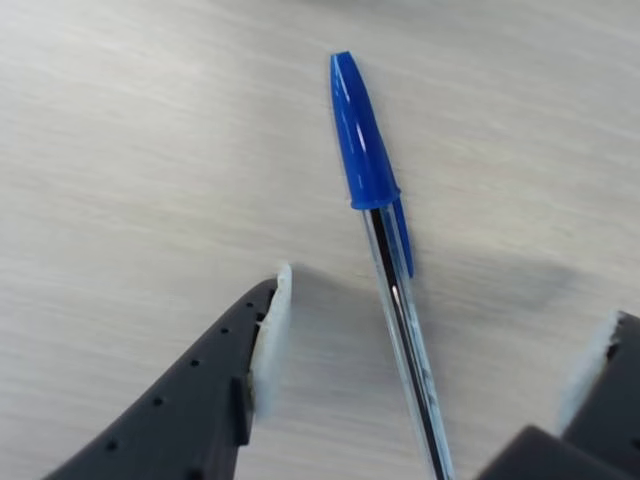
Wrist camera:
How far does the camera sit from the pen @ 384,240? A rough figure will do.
Maybe 11 centimetres.
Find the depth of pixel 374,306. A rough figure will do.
Approximately 11 centimetres.
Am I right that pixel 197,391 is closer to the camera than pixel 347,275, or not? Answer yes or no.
yes
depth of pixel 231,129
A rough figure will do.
Around 10 centimetres.
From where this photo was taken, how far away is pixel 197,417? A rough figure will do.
I'd estimate 6 centimetres.
